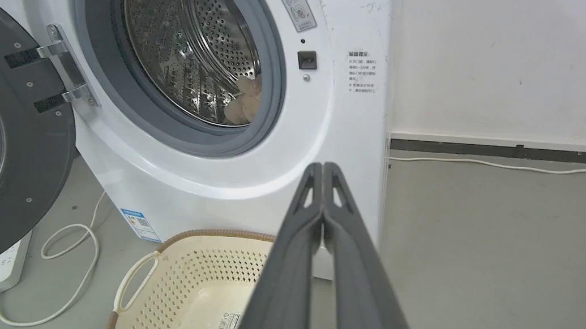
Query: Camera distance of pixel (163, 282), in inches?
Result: 22.1
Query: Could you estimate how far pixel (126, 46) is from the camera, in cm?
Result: 49.6
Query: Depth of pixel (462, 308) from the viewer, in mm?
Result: 518
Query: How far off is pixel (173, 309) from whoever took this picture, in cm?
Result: 58.2
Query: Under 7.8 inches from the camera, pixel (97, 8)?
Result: no
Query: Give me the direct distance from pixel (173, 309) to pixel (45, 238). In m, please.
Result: 0.571
